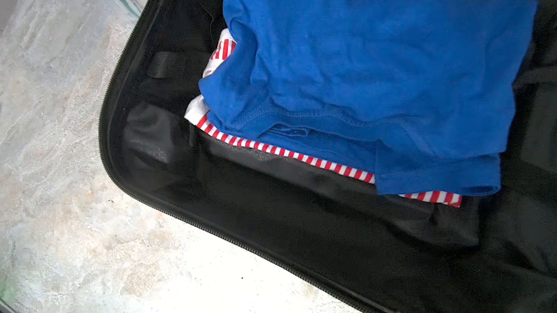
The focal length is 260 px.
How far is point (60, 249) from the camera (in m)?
0.362
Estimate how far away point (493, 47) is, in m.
0.186
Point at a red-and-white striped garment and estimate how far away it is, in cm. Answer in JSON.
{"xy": [303, 155], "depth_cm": 24.8}
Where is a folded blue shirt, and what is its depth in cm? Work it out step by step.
Pixel: (374, 77)
Endpoints: (210, 59), (514, 105)
Span in the image = sqrt((514 - 210)**2 + (105 - 59)**2) = 307 px
Real span ~ 26.1 cm
Distance from the camera = focal length * real span / span in the image = 260 * 26.1 / 307 = 22.1 cm
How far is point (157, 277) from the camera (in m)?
0.321
